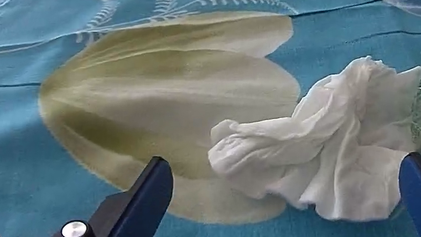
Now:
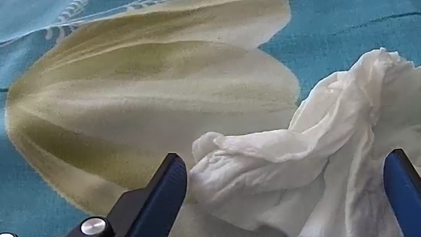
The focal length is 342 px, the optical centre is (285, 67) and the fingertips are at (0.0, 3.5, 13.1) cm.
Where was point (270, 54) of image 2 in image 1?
[275, 62]
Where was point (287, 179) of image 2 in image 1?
[290, 156]
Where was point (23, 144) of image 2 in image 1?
[58, 128]
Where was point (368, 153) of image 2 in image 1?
[354, 137]
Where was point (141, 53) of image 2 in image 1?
[165, 58]
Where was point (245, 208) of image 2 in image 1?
[255, 179]
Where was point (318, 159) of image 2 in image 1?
[315, 142]
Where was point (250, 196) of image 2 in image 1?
[260, 170]
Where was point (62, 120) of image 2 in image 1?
[96, 109]
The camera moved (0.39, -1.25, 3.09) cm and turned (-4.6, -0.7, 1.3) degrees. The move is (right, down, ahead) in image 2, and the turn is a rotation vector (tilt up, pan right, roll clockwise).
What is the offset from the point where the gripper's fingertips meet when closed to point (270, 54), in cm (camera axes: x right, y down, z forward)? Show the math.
In image 1: (275, 62)
Lens distortion: small
Corrected for the turn = (275, 62) rotated by (4.6, 0.7, -1.3) degrees = (279, 35)
Shift in y = 35 - 54 = -19 px
Pixels from centre = 35 - 67 = -32 px
Depth = (focal length * move down - pixels from centre * move ahead) / shift = (342 * (-1.25) - (-32) * 3.09) / (-19) = (-427.5 - (-98.88)) / (-19) = -328.62 / (-19) = 17.3 cm
Right of the camera = (x - centre x) * depth / focal length = (270 - 285) * 17.3 / 342 = -0.8 cm
Down from the camera = (y - centre y) * depth / focal length = (54 - 67) * 17.3 / 342 = -0.7 cm
Offset = (right, down, depth) - fingertips = (-0.8, -0.7, 17.3) - (0.0, 3.5, 13.1) = (-0.8, -4.2, 4.2) cm
Is that point where the fingertips would close? no
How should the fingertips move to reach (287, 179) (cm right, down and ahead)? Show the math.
In image 1: (290, 156)
Lens distortion: small
Corrected for the turn = (290, 156) rotated by (4.6, 0.7, -1.3) degrees = (296, 127)
Shift in y = 127 - 179 = -52 px
Pixels from centre = 127 - 67 = 60 px
Depth = (focal length * move down - pixels from centre * move ahead) / shift = (342 * (-1.25) - 60 * 3.09) / (-52) = (-427.5 - 185.4) / (-52) = -612.9 / (-52) = 11.8 cm
Right of the camera = (x - centre x) * depth / focal length = (287 - 285) * 11.8 / 342 = 0.1 cm
Down from the camera = (y - centre y) * depth / focal length = (179 - 67) * 11.8 / 342 = 3.9 cm
Offset = (right, down, depth) - fingertips = (0.1, 3.9, 11.8) - (0.0, 3.5, 13.1) = (0.1, 0.4, -1.3) cm
Is that point where the fingertips would close? yes
